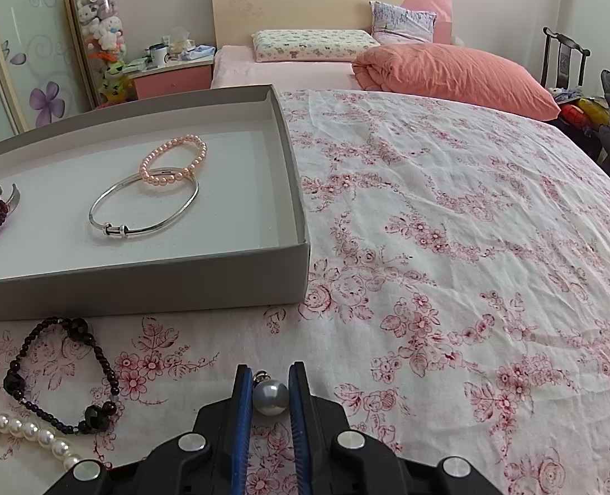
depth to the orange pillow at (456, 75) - 0.94 meters
